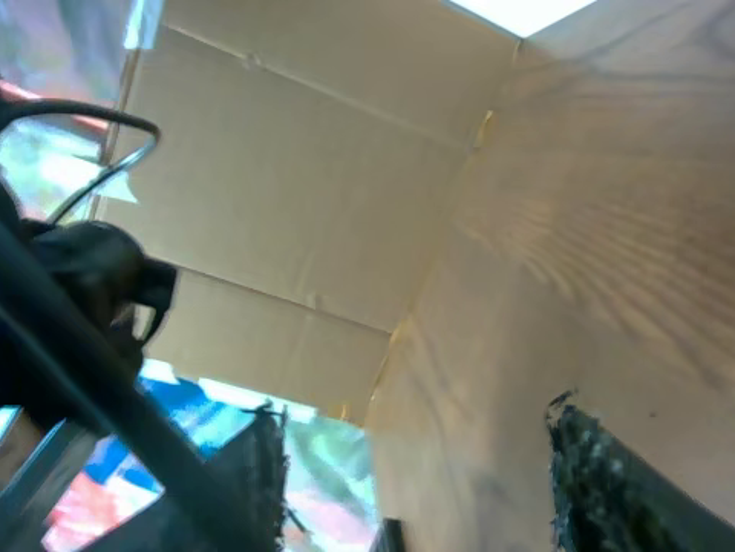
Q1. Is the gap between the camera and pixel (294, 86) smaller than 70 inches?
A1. Yes

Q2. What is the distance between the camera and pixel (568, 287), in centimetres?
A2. Maybe 46.3 centimetres.

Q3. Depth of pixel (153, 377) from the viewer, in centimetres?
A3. It's about 98.9 centimetres away.

